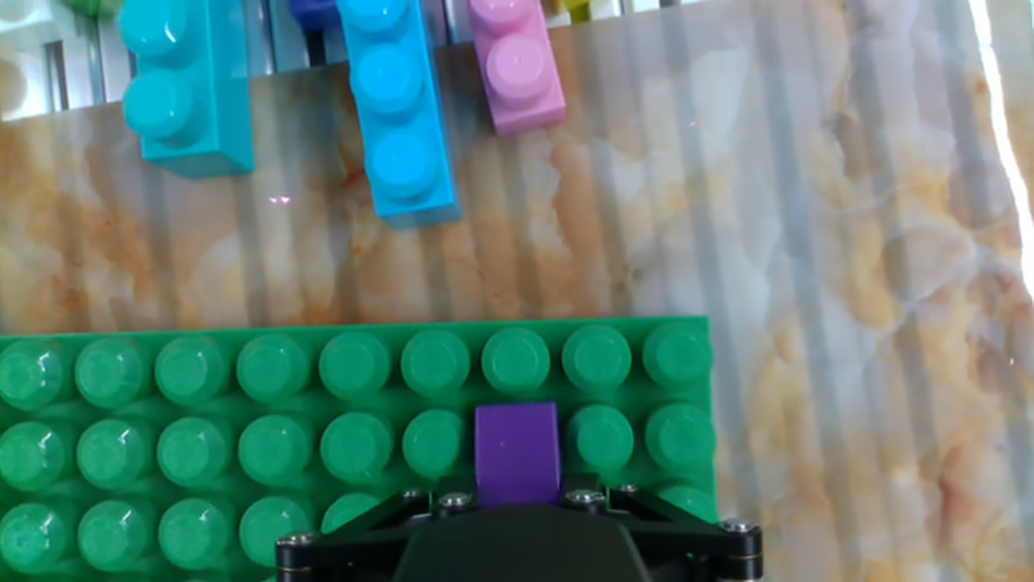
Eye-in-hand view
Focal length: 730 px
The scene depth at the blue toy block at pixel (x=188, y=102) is 27.6 centimeters.
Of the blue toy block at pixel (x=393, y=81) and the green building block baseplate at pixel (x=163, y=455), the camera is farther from the blue toy block.
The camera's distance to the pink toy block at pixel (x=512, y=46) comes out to 29.0 centimeters.
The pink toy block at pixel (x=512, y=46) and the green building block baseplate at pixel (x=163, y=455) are 19.4 centimeters apart.
